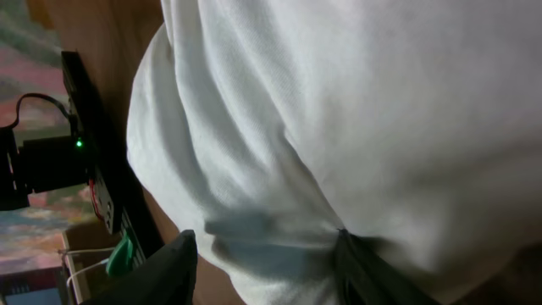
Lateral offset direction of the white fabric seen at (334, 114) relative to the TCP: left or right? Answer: Right
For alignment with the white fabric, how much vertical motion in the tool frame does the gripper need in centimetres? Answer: Up by 4.6 cm
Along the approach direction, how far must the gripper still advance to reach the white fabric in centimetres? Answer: 1.1 cm
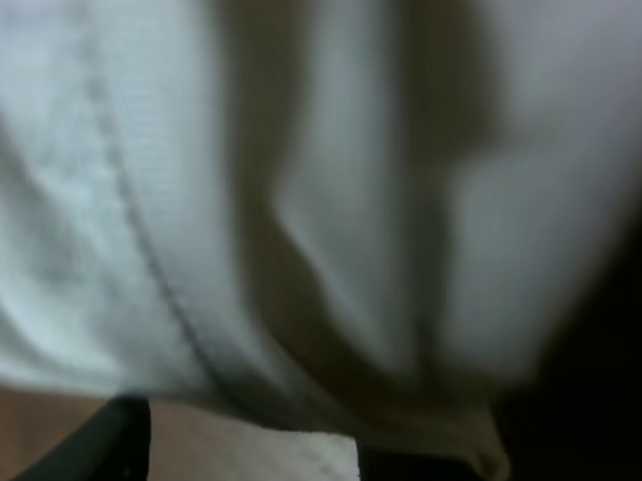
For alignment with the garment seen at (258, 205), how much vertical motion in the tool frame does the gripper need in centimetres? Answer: Up by 3.8 cm
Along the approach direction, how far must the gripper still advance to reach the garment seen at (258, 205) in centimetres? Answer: 2.2 cm
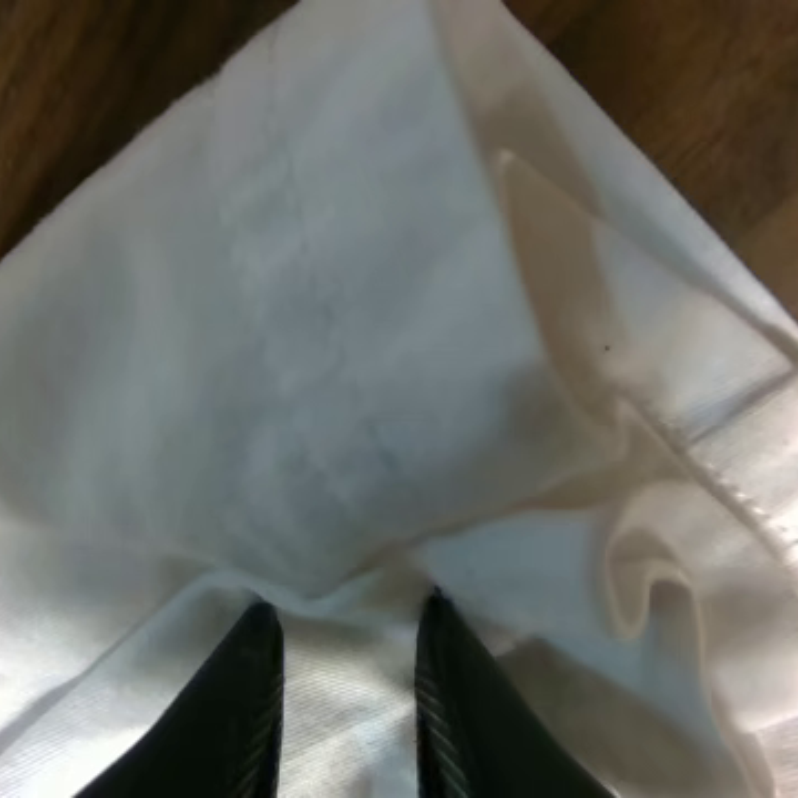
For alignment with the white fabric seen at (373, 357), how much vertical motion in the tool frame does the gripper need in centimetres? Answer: Up by 4.2 cm
